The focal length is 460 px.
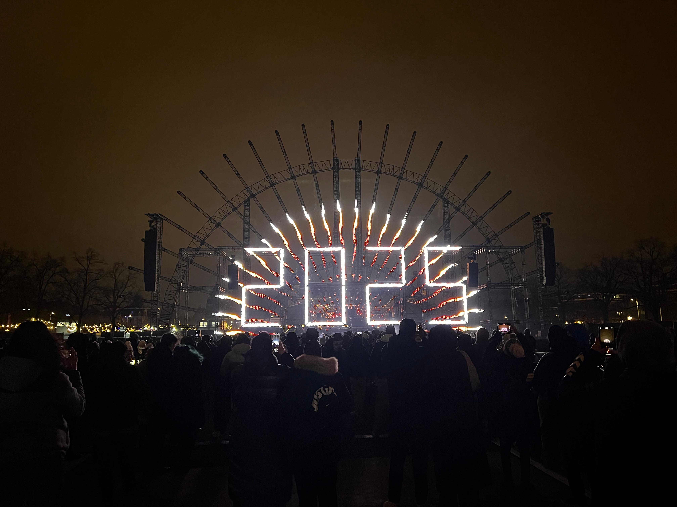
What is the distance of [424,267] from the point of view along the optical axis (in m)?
32.0

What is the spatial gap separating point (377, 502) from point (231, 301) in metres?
60.1

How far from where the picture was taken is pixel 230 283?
3012 centimetres

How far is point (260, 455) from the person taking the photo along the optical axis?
3951mm

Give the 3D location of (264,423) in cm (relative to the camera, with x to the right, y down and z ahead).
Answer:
(-64, 147, 399)

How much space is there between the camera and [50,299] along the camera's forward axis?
4844 centimetres

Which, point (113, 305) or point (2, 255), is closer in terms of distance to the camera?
point (2, 255)

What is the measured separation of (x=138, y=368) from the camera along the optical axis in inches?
265

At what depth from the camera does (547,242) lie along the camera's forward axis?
2650 cm

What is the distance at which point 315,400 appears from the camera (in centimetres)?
378

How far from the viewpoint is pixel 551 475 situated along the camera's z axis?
6.21 meters

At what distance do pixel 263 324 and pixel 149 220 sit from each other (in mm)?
9984

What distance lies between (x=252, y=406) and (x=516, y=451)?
17.9ft

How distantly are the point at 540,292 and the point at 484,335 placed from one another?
27415mm

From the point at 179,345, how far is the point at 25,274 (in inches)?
1871

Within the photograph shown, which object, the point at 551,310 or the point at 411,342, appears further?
the point at 551,310

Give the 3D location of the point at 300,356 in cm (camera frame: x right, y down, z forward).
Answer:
(-32, 88, 395)

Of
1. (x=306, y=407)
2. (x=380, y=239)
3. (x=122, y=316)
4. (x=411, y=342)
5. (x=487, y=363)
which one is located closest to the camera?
(x=306, y=407)

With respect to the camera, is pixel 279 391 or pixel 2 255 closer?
pixel 279 391

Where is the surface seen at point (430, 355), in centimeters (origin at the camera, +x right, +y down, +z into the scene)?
(94, 104, 470)

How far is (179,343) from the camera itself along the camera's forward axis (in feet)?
26.0

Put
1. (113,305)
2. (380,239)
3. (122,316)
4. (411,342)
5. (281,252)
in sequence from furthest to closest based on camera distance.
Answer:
(122,316) > (113,305) > (380,239) > (281,252) > (411,342)

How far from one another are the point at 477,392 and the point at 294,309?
40.6 metres
